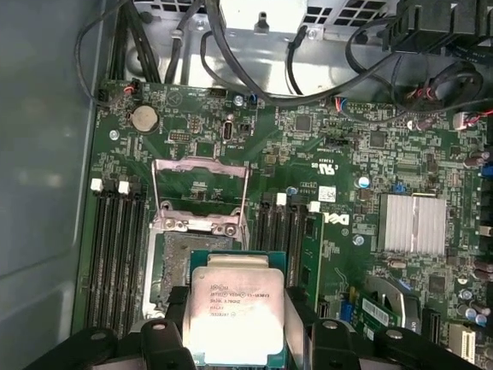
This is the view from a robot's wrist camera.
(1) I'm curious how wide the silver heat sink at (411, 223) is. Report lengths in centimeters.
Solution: 4.7 centimeters.
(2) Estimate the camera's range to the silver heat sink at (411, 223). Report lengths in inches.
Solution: 9.8 inches.
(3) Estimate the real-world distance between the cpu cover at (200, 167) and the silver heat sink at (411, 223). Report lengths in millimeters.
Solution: 162 millimeters.
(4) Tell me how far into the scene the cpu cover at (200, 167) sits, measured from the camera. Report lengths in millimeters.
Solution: 262 millimeters.
